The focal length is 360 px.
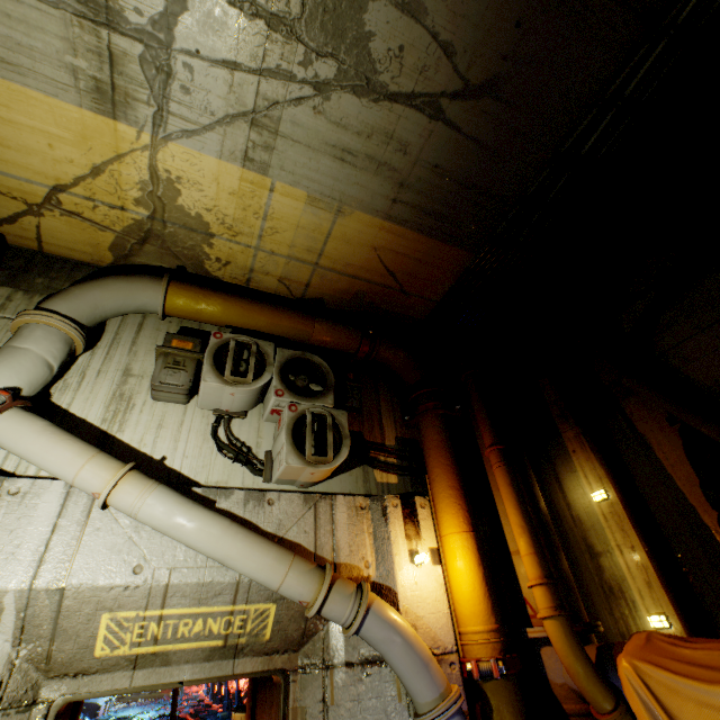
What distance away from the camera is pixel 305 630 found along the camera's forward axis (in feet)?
12.2

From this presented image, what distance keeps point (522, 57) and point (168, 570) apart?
5.99 m

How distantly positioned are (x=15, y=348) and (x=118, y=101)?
2.65 m

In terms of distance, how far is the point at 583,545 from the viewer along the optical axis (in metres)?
4.91

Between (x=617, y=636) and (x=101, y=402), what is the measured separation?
671 centimetres

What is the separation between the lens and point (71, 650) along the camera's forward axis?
2988 millimetres

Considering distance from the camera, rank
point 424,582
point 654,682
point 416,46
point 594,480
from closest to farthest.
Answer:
point 654,682, point 416,46, point 424,582, point 594,480

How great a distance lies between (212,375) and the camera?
421cm

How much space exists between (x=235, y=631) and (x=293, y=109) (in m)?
5.30

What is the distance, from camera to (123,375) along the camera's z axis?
4410 mm

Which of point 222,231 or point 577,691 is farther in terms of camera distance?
point 222,231

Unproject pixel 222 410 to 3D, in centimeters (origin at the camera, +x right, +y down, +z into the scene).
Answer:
(-176, 64, 461)

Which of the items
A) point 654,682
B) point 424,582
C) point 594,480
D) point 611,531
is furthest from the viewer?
point 594,480

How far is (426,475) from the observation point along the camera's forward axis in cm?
538

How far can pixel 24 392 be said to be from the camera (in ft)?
11.2

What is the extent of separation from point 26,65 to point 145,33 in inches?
47.4

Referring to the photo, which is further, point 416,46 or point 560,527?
point 560,527

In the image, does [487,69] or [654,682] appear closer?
[654,682]

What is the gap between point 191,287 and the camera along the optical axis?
188 inches

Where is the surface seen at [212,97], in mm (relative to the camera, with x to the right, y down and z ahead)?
(-1507, -2676, 3668)

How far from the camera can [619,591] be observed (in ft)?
14.5

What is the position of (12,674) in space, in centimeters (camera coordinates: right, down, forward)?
(-270, 245, 280)

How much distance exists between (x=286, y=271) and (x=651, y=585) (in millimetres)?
6098
